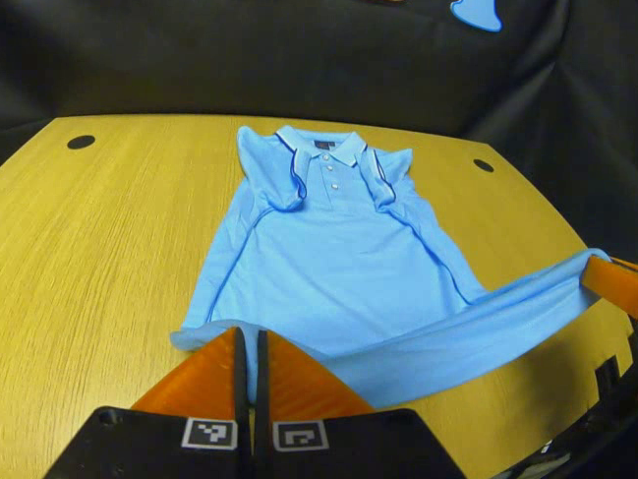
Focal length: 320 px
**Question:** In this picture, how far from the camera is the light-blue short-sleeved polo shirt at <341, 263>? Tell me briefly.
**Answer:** I'd estimate 33.1 cm.

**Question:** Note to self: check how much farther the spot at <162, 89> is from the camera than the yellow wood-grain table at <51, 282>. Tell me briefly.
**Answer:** Looks like 24.5 cm.

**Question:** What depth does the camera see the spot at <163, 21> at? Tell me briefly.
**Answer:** Somewhere near 35.6 cm.

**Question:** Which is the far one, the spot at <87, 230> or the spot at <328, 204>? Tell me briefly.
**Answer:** The farther one is the spot at <328, 204>.

